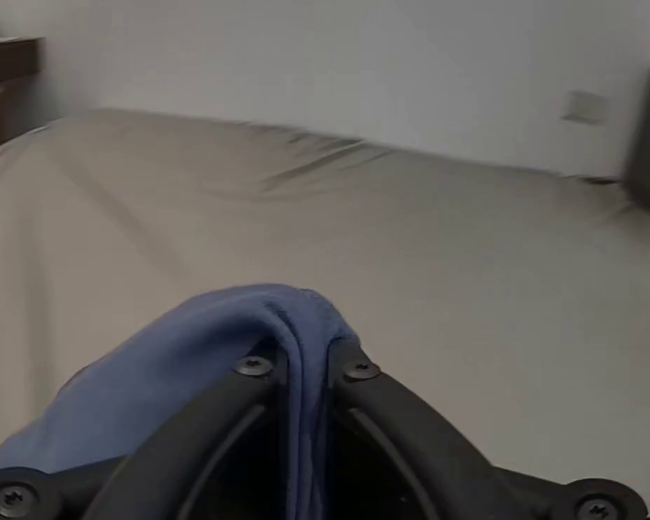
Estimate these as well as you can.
Operator: Is the gap between the camera and pixel (599, 390) smaller than 200 mm? Return a boolean.
Robot: false
Operator: Is the gap between the camera and pixel (62, 82) smaller than 2000 mm? Return a boolean.
Robot: true
Operator: Is the gap between the camera and pixel (384, 312) smaller than 400 mm? Return a boolean.
Robot: false
Operator: Is the gap between the camera and pixel (176, 240) smaller than 900 mm? Return a boolean.
Robot: true
Operator: Is the gap between the camera and pixel (336, 376) smaller than 50 mm? Return a boolean.
Robot: false
Operator: Is the gap between the camera and pixel (552, 358) smaller than 300 mm? Return a boolean.
Robot: false
